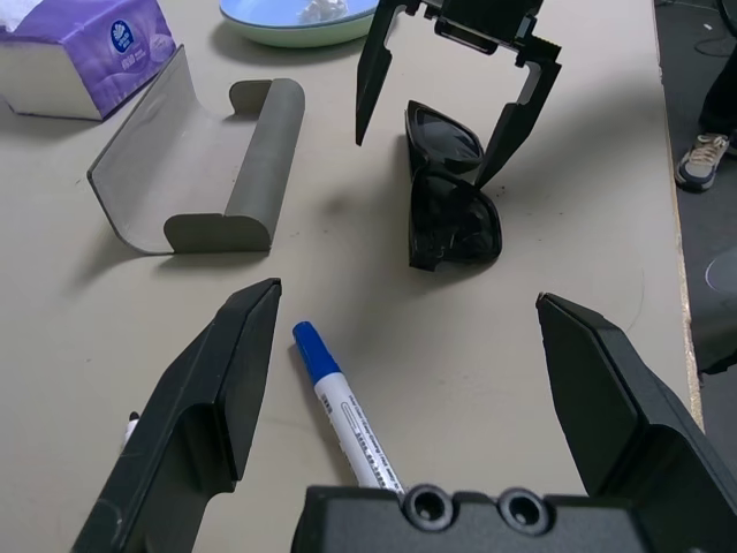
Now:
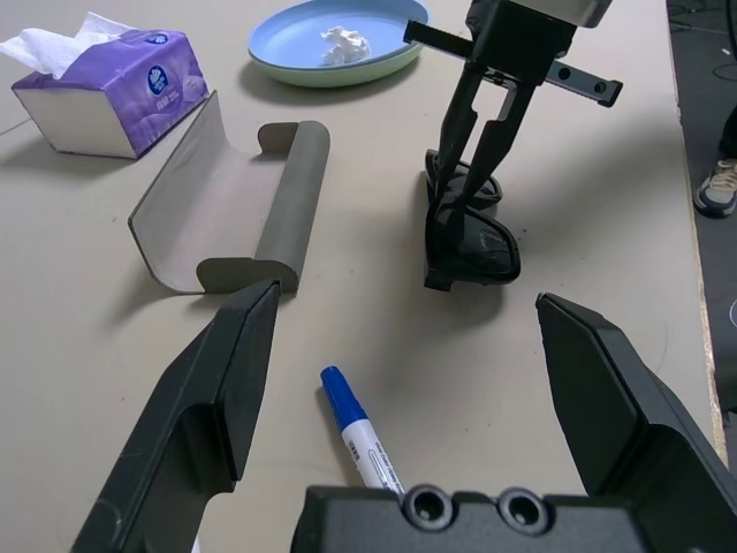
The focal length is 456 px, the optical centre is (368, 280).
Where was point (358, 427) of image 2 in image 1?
[331, 381]
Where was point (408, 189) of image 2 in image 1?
[387, 147]
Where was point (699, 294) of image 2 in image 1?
[677, 247]
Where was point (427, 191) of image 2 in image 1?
[409, 153]
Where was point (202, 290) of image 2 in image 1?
[171, 250]
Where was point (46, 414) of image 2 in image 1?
[6, 377]
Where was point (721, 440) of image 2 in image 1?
[695, 387]
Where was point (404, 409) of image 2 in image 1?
[380, 364]
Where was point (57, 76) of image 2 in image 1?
[10, 29]
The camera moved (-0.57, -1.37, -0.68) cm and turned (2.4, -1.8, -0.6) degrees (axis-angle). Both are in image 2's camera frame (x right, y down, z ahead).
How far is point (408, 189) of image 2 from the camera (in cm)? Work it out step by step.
Match in image 1: (387, 147)
Lens distortion: small
Without the rotation = (387, 147) rotated by (-2.4, 1.8, 0.6) degrees = (402, 168)
Parallax in y = 168 - 189 = -21 px
Pixels from centre = 168 - 280 = -112 px
Depth = (focal length · move down - pixels from centre · move ahead) / parallax = (456 · (-1.37) - (-112) · (-0.68)) / (-21) = (-624.72 - 76.16) / (-21) = -700.88 / (-21) = 33.4 cm
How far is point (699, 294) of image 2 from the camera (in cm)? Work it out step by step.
Match in image 1: (677, 247)
Lens distortion: small
Without the rotation = (677, 247) rotated by (-2.4, 1.8, 0.6) degrees = (698, 269)
Parallax in y = 269 - 294 = -25 px
Pixels from centre = 269 - 280 = -11 px
Depth = (focal length · move down - pixels from centre · move ahead) / parallax = (456 · (-1.37) - (-11) · (-0.68)) / (-25) = (-624.72 - 7.48) / (-25) = -632.2 / (-25) = 25.3 cm
